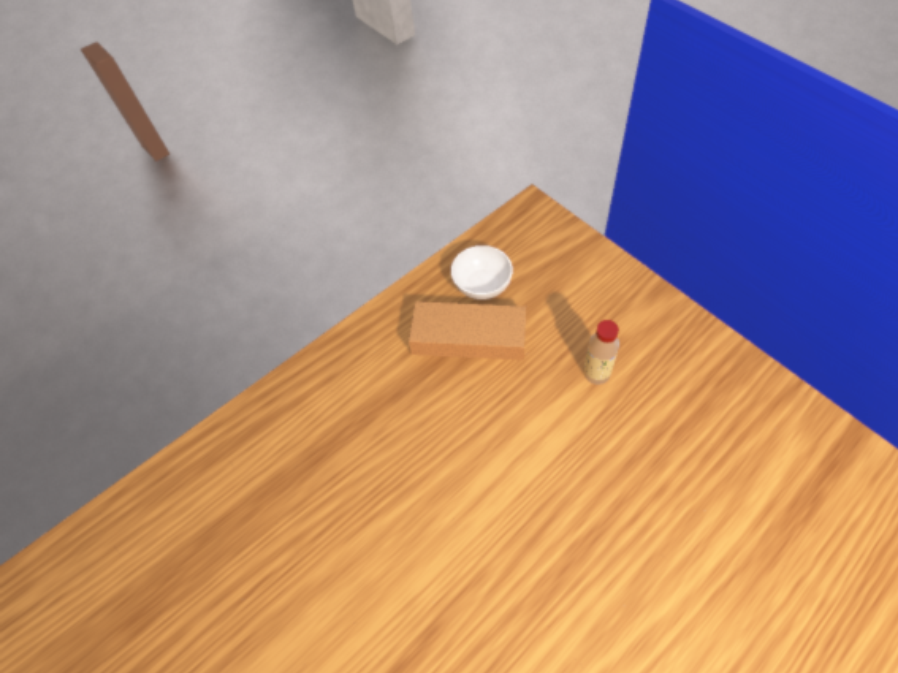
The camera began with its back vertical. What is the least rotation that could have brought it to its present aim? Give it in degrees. ~58 deg
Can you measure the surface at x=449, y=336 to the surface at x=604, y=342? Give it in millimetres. ~237 mm
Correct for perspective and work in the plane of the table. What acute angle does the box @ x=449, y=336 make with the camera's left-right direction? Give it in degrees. ~6 deg
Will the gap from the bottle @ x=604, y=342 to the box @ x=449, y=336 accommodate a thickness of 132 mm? No
